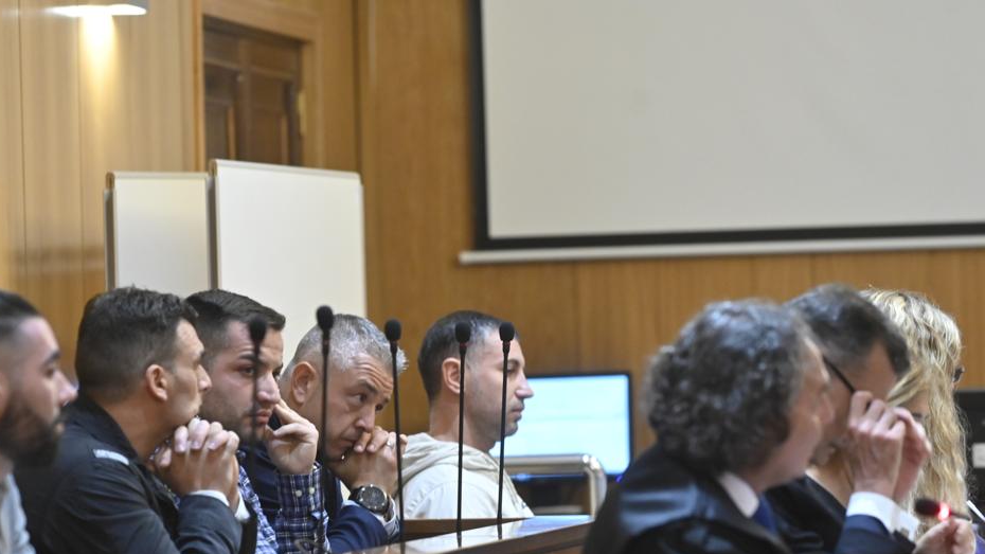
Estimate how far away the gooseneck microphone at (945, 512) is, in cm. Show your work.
Opposite edges: (913, 507), (970, 517)
Physical size across the view ≈ 9.5 cm
Size in pixels = √((970 - 913)² + (517 - 507)²) = 58 px
Focal length ≈ 3450 px
Depth = focal length × physical size / size in pixels = 3450 × 9.5 / 58 = 565.1 cm
